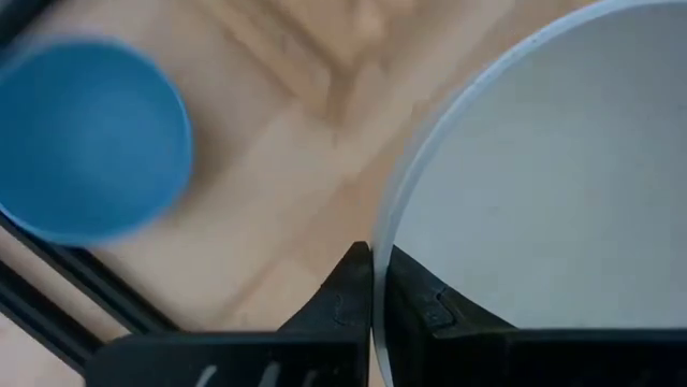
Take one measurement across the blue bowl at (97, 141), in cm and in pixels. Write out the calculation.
Real size ~ 14.6 cm
Edge pixels: (96, 41), (96, 242)
Size in the image = 242 - 41 = 201 px
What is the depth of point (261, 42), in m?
0.320
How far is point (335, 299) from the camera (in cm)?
6.7
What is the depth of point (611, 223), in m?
0.132
